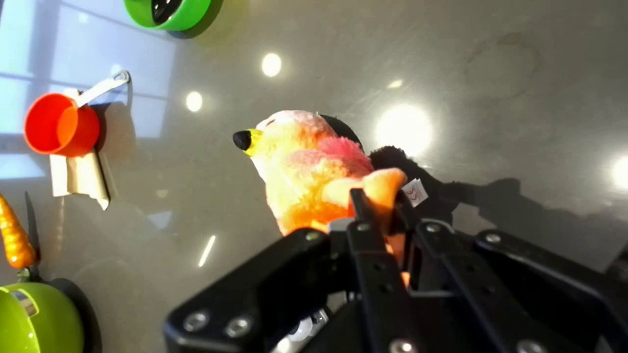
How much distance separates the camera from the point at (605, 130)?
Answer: 0.263 metres.
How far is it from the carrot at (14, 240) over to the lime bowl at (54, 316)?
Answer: 0.191 metres.
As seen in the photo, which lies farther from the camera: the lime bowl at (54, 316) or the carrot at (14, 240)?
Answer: The carrot.
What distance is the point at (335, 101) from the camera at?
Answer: 0.363 metres.
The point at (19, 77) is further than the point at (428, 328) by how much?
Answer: 0.577 metres.
